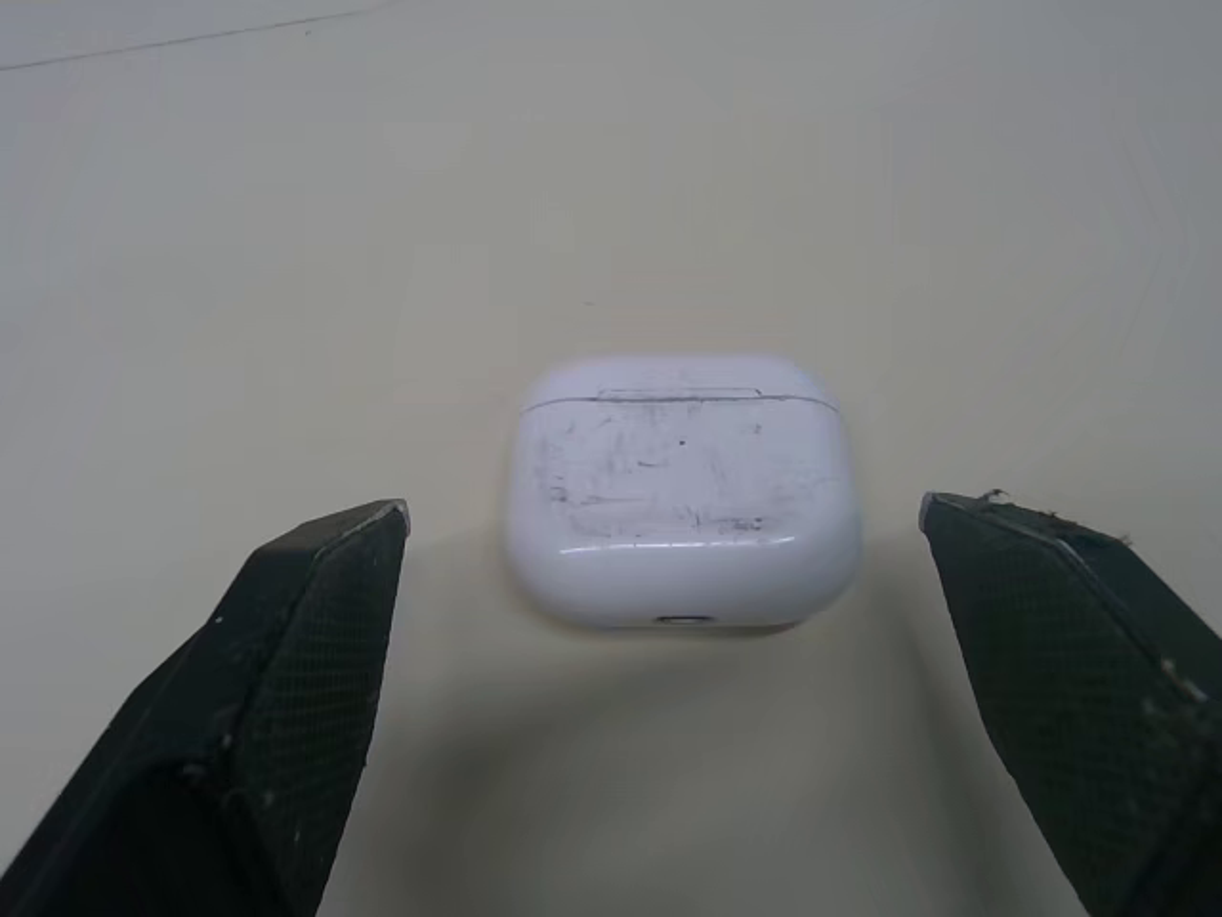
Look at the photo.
(1) is there an earbud case here
Yes or no?
Solution: yes
